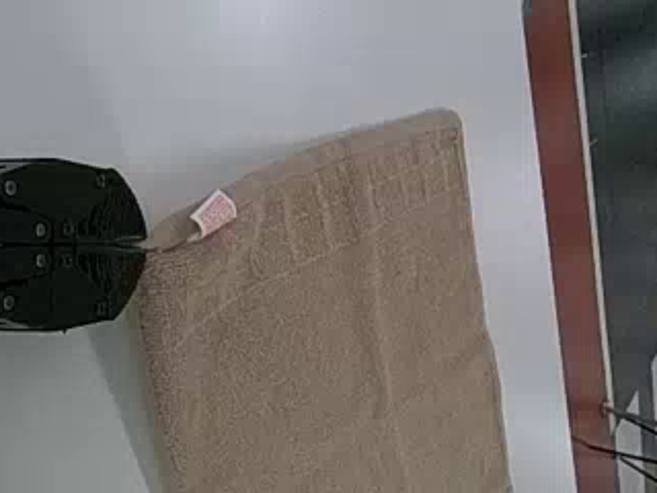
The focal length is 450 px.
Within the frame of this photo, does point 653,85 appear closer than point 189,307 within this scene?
No

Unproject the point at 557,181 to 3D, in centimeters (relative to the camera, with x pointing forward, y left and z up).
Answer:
(254.1, -125.5, 35.7)

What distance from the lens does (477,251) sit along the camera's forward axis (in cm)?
45.8

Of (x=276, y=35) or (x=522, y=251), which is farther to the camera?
(x=522, y=251)

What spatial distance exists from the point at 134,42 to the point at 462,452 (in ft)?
1.458

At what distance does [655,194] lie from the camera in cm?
388.8

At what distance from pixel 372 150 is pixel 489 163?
177 mm

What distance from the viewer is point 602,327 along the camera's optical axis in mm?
3166

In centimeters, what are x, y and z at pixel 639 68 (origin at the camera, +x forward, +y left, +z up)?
(345.6, -230.1, 132.1)

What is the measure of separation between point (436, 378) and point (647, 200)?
13.697 ft

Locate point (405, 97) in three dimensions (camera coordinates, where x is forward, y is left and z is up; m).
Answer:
(0.375, -0.063, 0.124)

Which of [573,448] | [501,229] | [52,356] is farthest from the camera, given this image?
[573,448]

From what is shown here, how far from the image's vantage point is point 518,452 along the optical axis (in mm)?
536

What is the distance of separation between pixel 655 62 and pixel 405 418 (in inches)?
176.54

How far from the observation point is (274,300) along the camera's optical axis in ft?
0.945

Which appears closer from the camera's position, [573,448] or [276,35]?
[276,35]

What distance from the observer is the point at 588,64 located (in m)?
2.783

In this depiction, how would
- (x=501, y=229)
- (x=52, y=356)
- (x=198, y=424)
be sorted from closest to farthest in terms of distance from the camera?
1. (x=52, y=356)
2. (x=198, y=424)
3. (x=501, y=229)

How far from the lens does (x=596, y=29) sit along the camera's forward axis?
284.1cm

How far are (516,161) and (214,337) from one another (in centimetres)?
38.8

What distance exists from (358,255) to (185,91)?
6.53 inches

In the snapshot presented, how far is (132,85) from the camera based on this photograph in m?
0.231

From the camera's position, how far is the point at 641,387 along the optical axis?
3.849m
